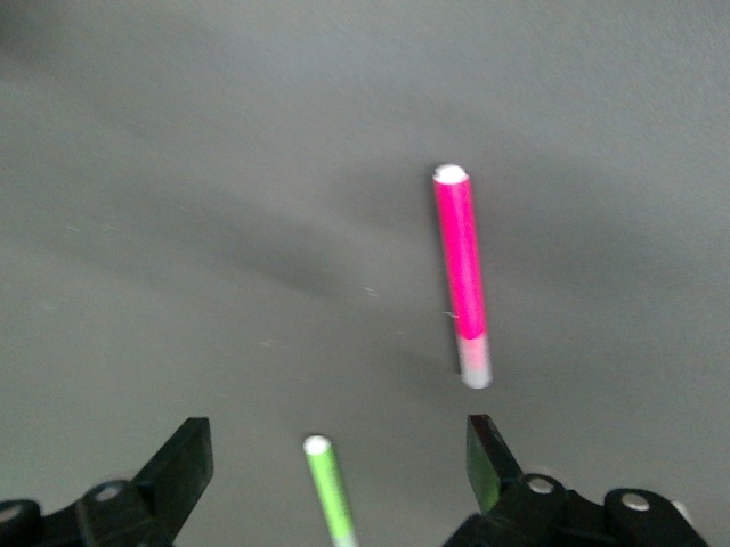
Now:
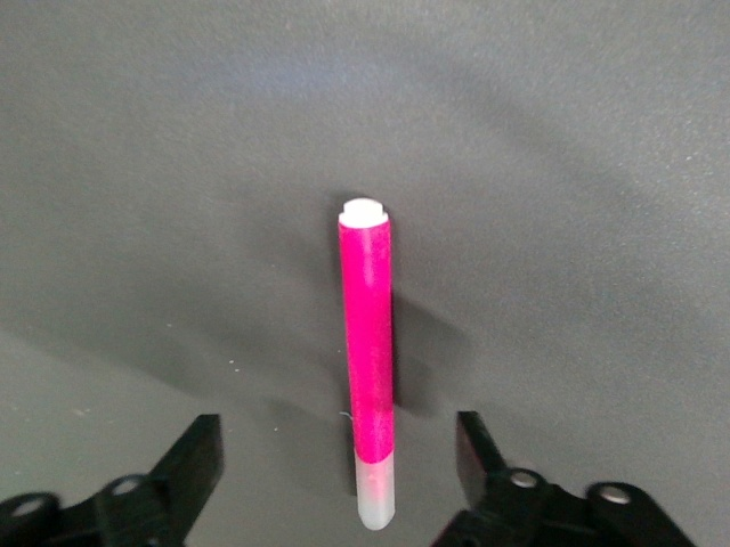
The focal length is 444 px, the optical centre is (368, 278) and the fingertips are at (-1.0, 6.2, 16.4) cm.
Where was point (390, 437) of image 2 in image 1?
[482, 323]
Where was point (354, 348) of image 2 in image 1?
[451, 268]
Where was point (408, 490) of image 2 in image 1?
[501, 365]
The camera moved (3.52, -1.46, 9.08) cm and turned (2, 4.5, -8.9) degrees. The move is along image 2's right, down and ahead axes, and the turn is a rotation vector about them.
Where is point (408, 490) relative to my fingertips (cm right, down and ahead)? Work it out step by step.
Match in image 1: (501, 365)
Lens distortion: small
Corrected for the turn = (501, 365) rotated by (-2, -4.5, 8.9) degrees = (449, 396)
Parallax in y = 396 − 490 = -94 px
Pixels from centre = 396 − 278 = 118 px
Depth = (focal length × move down − pixels from centre × move ahead) / parallax = (444 × (-1.46) − 118 × 9.08) / (-94) = (-648.24 − 1071.44) / (-94) = -1719.68 / (-94) = 18.3 cm
Right of the camera = (x − centre x) × depth / focal length = (408 − 368) × 18.3 / 444 = 1.6 cm
Down from the camera = (y − centre y) × depth / focal length = (490 − 278) × 18.3 / 444 = 8.7 cm
From the fingertips = (right, down, depth) − fingertips = (1.6, 8.7, 18.3) − (-1.0, 6.2, 16.4) = (2.6, 2.5, 1.9) cm
Is that point where the fingertips would close? no
